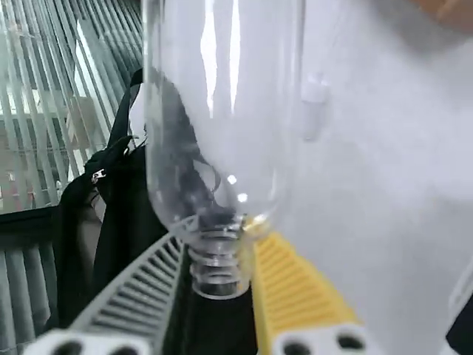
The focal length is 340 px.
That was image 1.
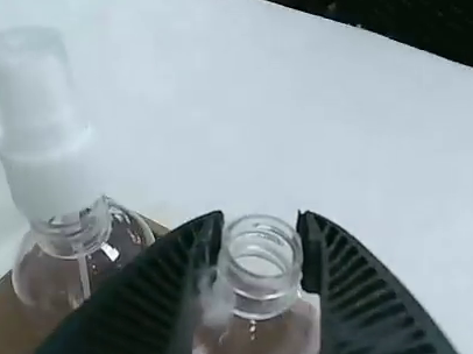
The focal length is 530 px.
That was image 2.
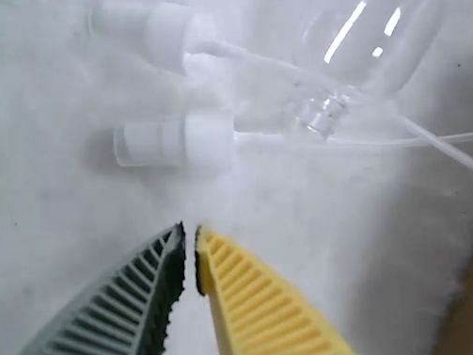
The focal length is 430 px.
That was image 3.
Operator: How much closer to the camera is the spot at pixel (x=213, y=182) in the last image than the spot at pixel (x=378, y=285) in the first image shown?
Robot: 0.116 metres
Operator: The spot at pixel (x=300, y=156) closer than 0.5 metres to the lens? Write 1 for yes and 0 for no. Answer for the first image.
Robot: 1
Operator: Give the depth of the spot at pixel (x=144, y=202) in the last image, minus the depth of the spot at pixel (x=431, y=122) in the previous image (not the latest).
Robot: -0.170 metres
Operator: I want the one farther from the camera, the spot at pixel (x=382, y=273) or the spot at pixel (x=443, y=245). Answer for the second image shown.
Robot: the spot at pixel (x=443, y=245)
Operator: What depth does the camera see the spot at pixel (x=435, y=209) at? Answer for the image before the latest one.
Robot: roughly 0.282 metres
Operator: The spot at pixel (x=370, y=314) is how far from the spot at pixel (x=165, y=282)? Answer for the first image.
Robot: roughly 0.244 metres
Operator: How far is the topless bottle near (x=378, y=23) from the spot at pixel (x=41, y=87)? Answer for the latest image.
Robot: roughly 0.127 metres
